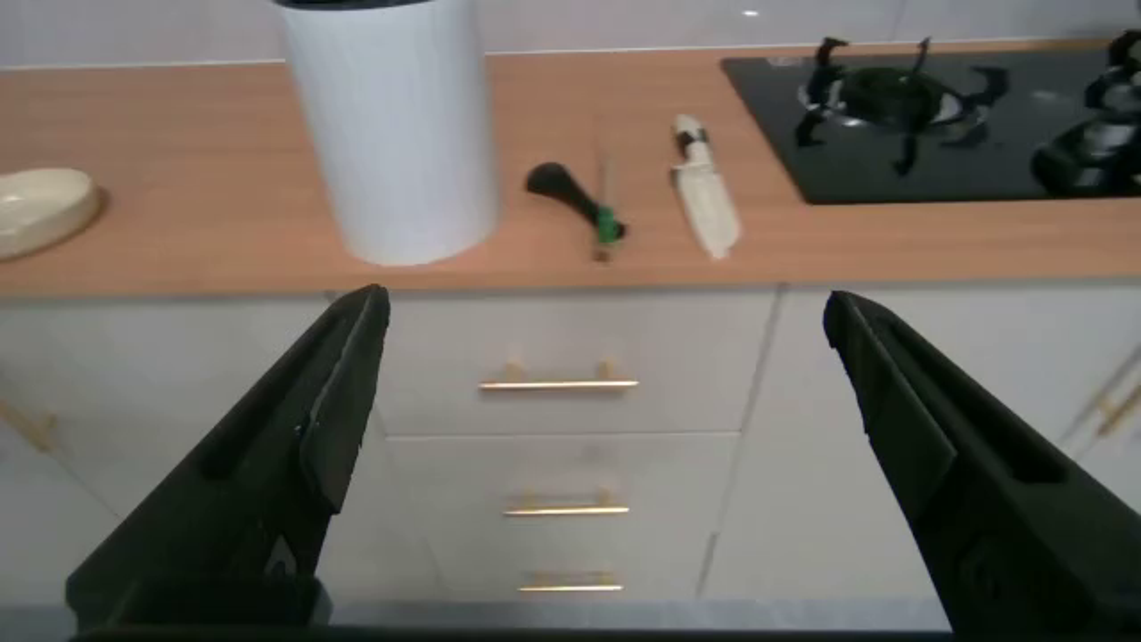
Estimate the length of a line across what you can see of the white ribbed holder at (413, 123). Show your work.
Real size: about 12.8 cm
Opposite edges: (313, 137), (490, 113)
Apparent size = sqrt((490 - 313)^2 + (137 - 113)^2) = 179 px
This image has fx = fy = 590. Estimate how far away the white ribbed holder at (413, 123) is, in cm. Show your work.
Distance = focal length * real size / apparent size = 590 * 12.8 / 179 = 42.2 cm
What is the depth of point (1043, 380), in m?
0.552
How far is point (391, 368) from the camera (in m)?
0.552
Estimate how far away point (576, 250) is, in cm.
47.5
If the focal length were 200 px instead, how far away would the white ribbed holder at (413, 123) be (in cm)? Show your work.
Distance = focal length * real size / apparent size = 200 * 12.8 / 179 = 14.3 cm
